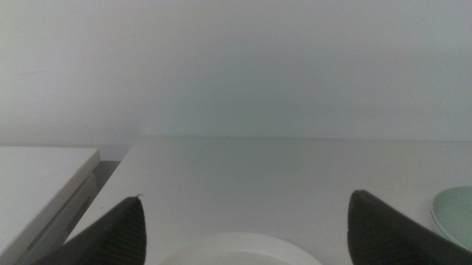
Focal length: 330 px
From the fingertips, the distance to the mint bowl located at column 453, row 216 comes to forty-two centimetres.
